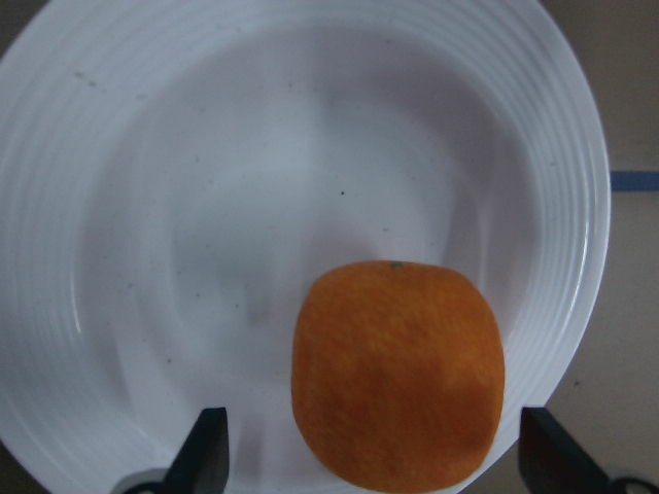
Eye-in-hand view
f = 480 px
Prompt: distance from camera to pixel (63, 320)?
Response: Roughly 5.6 in from the viewpoint.

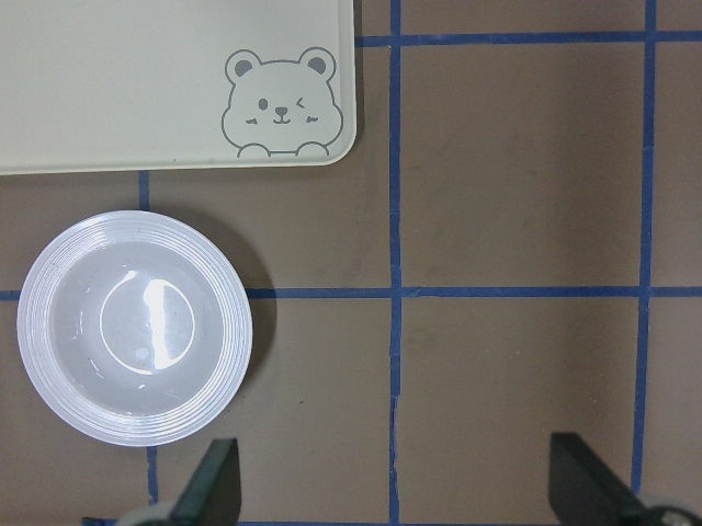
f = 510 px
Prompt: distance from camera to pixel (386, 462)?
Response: Roughly 20.0 in from the viewpoint.

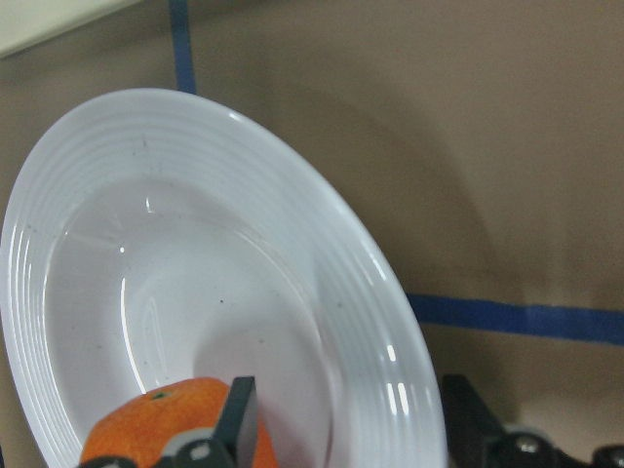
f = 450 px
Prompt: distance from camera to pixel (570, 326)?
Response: Roughly 5.1 in from the viewpoint.

